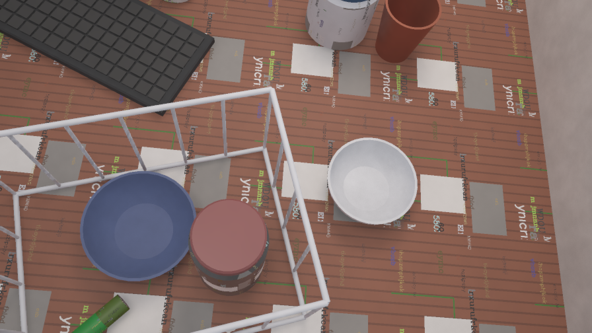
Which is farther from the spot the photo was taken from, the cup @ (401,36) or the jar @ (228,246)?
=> cup
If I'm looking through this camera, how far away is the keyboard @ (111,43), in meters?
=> 0.65
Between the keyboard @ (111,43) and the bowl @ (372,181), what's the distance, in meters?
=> 0.38
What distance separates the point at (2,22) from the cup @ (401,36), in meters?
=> 0.51
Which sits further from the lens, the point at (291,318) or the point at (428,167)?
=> point at (428,167)
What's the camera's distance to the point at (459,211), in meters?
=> 0.64
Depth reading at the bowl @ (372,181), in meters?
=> 0.64
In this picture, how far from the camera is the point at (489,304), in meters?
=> 0.60
